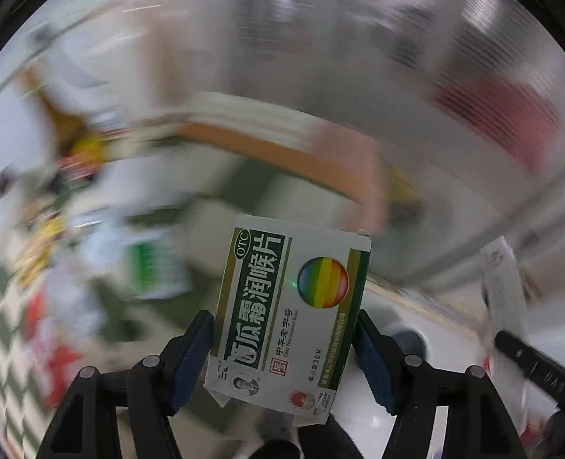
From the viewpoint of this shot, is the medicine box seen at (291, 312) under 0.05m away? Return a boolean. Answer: False
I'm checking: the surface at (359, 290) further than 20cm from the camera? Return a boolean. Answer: False
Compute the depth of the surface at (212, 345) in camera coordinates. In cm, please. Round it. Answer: ~10cm.
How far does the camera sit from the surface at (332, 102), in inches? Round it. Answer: ~17in.
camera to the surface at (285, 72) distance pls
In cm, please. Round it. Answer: ~41cm.
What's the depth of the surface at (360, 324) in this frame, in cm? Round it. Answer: ~9cm.
